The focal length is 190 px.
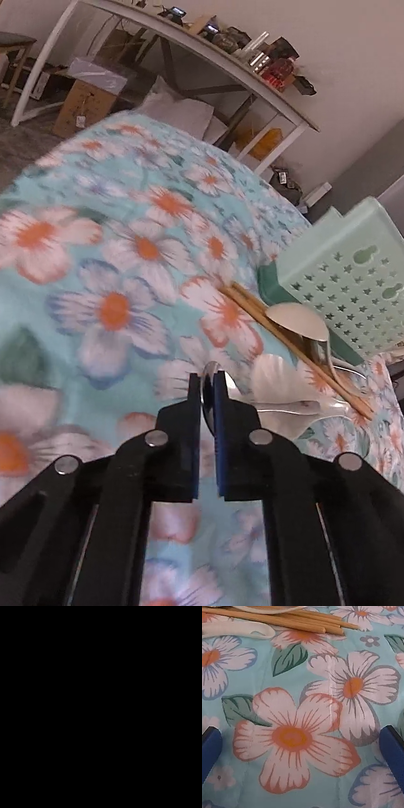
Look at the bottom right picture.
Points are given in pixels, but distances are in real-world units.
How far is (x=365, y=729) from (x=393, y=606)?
16.8cm

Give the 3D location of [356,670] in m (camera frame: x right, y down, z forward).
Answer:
(0.038, -0.026, 0.135)

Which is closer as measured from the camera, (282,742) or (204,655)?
(282,742)

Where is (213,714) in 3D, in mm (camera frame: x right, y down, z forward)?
(-55, 6, 110)

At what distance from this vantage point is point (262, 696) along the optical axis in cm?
12.0

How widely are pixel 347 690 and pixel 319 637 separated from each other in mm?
58

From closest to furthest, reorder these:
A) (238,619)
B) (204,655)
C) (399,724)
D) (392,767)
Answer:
(392,767)
(399,724)
(204,655)
(238,619)

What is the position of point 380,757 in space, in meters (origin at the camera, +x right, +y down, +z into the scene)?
(0.043, 0.029, 0.100)

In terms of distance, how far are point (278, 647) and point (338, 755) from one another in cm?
9.3

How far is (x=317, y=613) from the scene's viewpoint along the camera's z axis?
0.173 m

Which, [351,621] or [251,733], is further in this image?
[351,621]

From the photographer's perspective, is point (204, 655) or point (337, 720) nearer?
point (337, 720)

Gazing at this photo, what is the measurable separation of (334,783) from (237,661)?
105 mm

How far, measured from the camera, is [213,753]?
0.299 feet

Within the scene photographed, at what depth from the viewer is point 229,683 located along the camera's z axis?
12.3cm

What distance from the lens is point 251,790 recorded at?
88mm

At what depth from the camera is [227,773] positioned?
9.2 cm

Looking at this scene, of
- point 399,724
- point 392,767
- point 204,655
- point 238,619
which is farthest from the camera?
point 238,619

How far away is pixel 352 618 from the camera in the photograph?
17.4 cm

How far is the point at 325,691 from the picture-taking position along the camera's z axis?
0.124 meters

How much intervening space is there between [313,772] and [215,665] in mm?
101

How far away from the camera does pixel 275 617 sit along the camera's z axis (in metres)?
0.165

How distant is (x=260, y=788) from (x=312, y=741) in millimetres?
38
